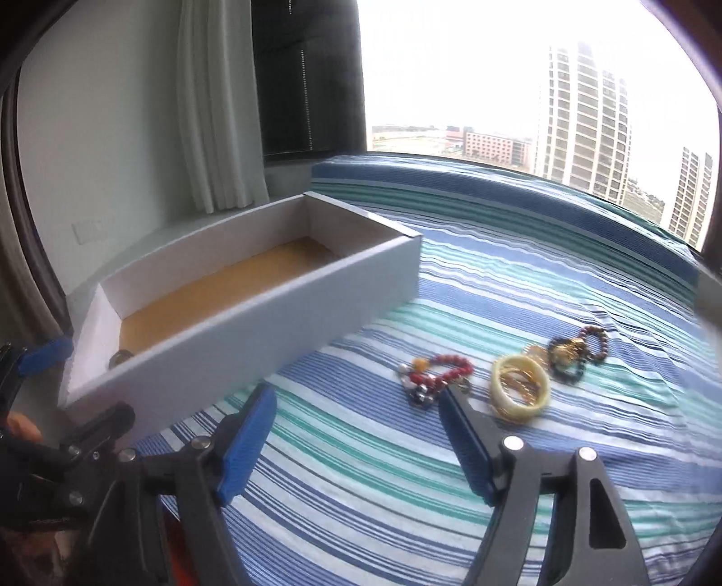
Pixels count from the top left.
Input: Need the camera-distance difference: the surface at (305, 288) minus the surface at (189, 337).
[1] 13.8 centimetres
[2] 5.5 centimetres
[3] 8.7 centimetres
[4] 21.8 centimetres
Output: 2
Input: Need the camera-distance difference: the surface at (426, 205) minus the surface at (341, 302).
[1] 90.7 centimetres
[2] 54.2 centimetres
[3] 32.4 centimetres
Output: 3
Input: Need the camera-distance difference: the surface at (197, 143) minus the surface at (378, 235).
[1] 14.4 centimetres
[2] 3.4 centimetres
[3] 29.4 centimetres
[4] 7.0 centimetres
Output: 3
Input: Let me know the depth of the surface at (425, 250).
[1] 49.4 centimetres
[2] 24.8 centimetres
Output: 1
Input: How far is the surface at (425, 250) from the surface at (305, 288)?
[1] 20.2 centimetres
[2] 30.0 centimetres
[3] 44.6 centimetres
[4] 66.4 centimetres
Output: 2
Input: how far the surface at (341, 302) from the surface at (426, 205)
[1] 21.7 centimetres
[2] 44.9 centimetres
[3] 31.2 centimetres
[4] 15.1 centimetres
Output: 2
